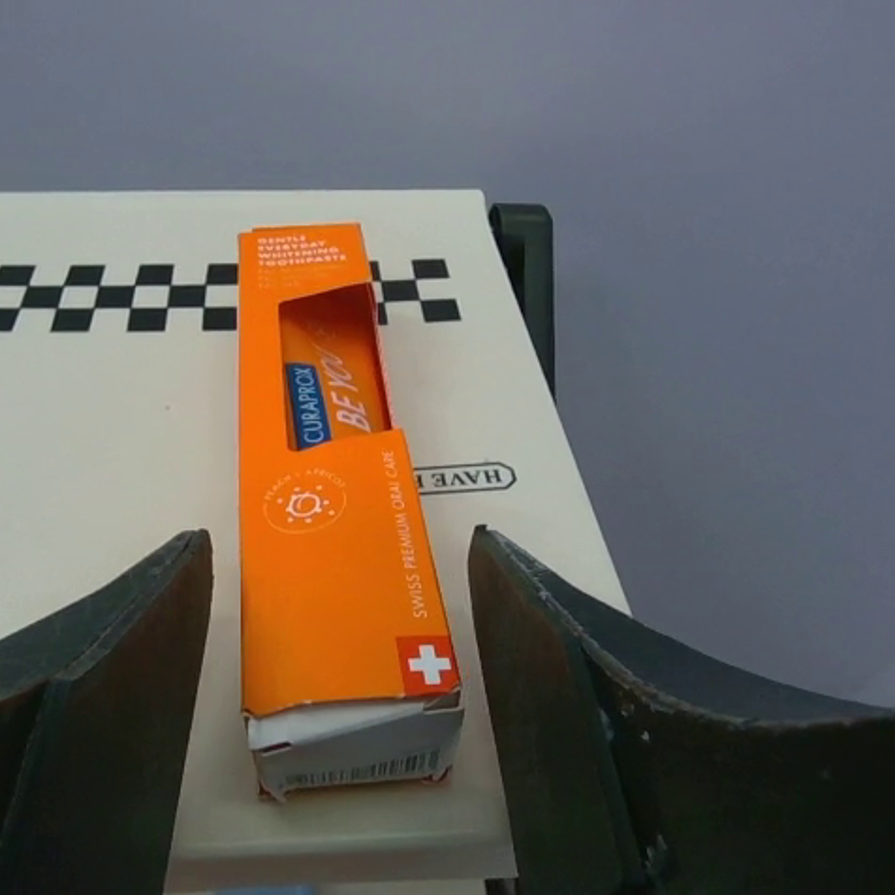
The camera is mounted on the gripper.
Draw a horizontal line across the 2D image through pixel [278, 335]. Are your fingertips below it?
yes
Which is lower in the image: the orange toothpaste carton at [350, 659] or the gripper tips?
the orange toothpaste carton at [350, 659]
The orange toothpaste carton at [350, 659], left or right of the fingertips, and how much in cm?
0.2 cm right
